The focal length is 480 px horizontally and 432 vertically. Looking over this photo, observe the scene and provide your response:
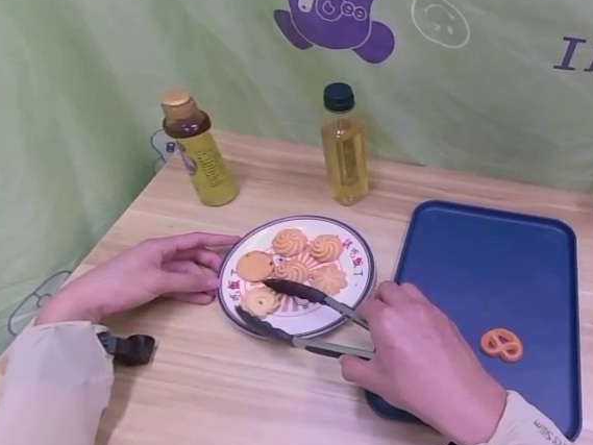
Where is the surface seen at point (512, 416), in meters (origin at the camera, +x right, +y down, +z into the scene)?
(0.155, 0.160, 0.345)

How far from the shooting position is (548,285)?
54.3 centimetres

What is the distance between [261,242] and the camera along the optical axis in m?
0.646

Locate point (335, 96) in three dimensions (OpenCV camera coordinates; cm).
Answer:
(3.9, -15.1, 52.5)

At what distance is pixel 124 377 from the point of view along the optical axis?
0.579 m

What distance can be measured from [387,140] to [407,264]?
0.683ft

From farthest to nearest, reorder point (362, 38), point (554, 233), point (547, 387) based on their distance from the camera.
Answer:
1. point (554, 233)
2. point (362, 38)
3. point (547, 387)

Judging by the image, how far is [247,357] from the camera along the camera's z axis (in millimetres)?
574

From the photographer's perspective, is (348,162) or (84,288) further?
(348,162)

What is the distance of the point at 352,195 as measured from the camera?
66.7 centimetres

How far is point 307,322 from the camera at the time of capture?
0.576 m

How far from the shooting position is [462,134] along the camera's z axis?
61.5 cm

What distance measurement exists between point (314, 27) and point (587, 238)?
45.1 centimetres

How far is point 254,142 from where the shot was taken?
791 mm

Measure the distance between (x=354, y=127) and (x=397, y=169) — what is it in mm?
150

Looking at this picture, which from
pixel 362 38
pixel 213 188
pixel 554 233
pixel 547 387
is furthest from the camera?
pixel 213 188

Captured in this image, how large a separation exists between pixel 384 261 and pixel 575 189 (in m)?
0.313

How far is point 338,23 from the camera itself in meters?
0.519

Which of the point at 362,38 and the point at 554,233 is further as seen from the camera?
the point at 554,233

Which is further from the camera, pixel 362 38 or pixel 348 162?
pixel 348 162

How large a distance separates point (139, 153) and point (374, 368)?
543mm

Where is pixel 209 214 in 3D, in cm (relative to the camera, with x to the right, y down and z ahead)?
(-11.2, -1.4, 72.4)

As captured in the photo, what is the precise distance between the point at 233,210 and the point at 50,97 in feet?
0.811
